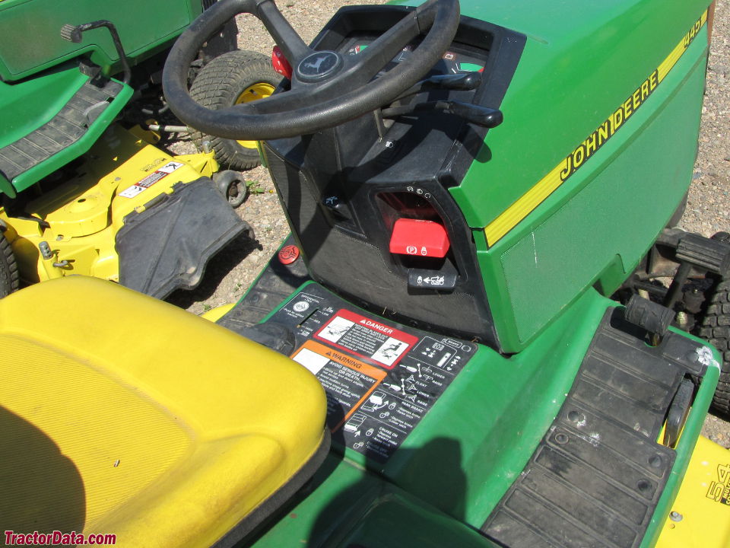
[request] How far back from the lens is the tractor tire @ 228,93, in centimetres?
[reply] 208.5cm
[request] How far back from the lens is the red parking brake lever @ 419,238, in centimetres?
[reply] 115.2cm
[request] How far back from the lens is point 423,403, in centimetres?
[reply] 117.9cm
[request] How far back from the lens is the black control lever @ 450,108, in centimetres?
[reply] 106.8cm
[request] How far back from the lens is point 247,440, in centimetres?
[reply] 91.3cm
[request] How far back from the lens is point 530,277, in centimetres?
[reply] 119.8cm
